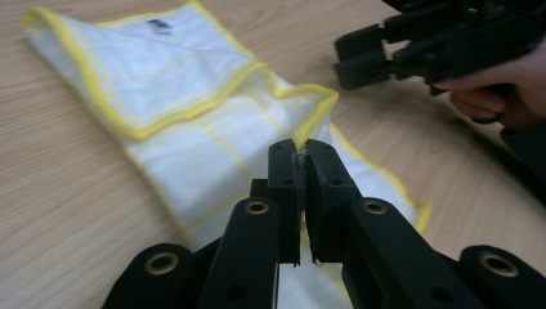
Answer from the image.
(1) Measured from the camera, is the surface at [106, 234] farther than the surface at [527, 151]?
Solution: no
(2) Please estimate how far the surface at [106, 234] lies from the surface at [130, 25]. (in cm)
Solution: 17.5 cm
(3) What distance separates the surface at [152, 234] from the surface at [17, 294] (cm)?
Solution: 5.3 cm
